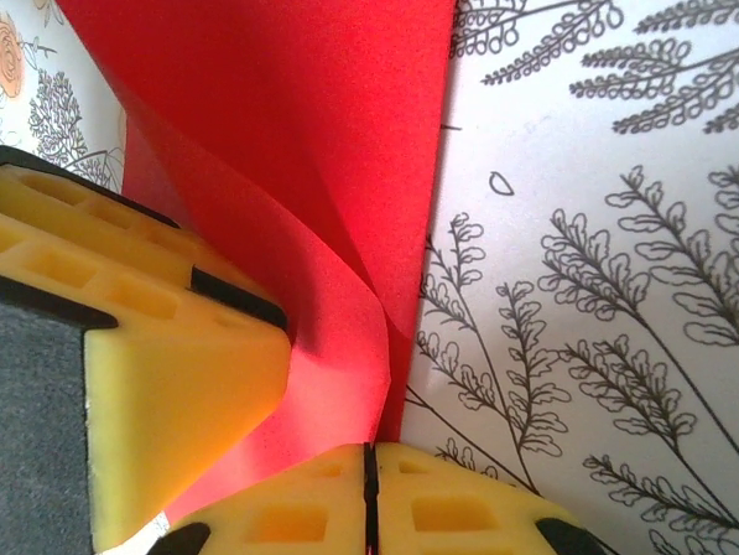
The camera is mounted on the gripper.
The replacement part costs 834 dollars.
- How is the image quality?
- The picture is bright enough to see clearly, with a little grain and slightly soft detail.
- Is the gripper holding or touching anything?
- The yellow gripper fingers appear to be at a folded red sheet, though it's hard to tell how firmly they hold it.
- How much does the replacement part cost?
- The replacement part costs 834 dollars.
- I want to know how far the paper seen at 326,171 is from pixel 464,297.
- That's roughly 3.3 cm.
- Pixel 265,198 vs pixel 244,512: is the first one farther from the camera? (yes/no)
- Yes
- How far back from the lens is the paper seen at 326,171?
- Estimated at 8.5 cm.
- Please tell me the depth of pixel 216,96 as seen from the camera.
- Roughly 9.9 cm from the viewpoint.
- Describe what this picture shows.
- A yellow and black gripper is over a folded red sheet that lies on a white surface printed with dark outlines of leafy plants.
